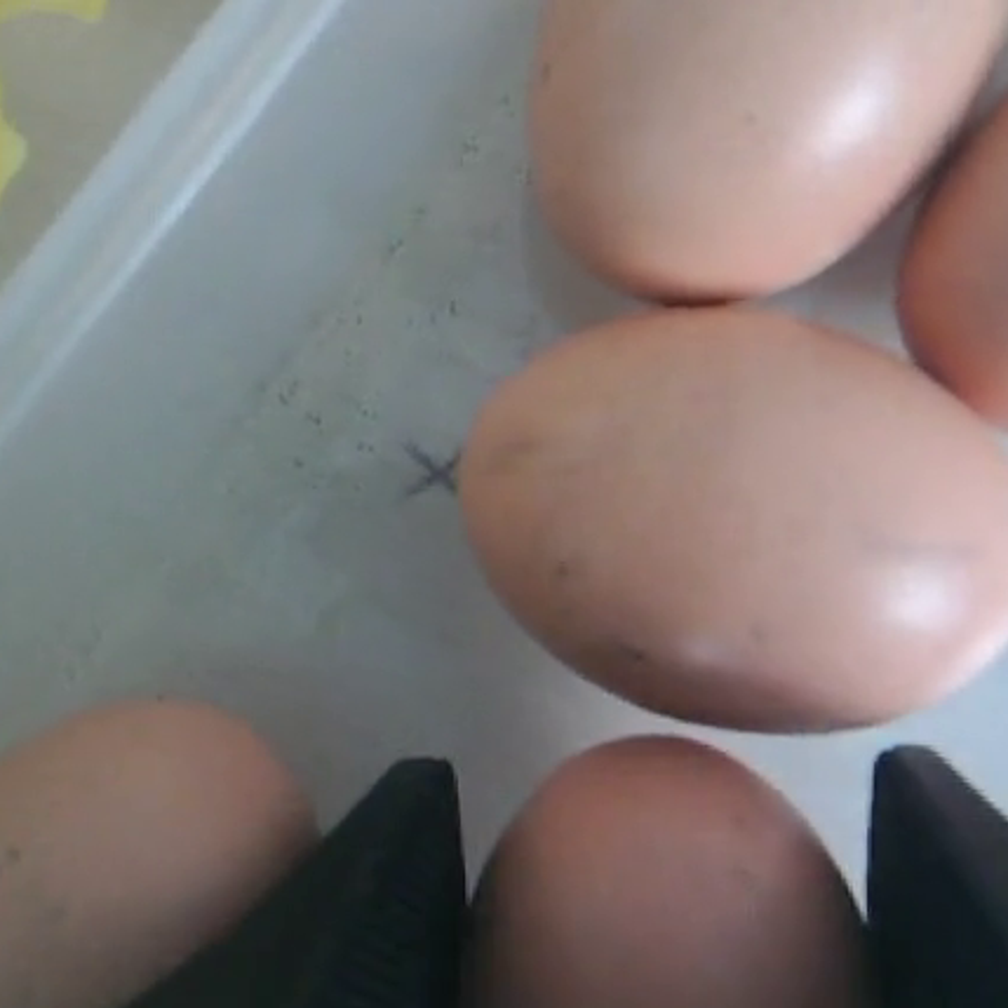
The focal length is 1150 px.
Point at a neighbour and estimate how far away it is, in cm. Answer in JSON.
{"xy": [746, 520], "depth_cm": 10.5}
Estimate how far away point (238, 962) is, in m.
0.080
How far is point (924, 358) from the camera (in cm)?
12.6
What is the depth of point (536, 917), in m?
0.104
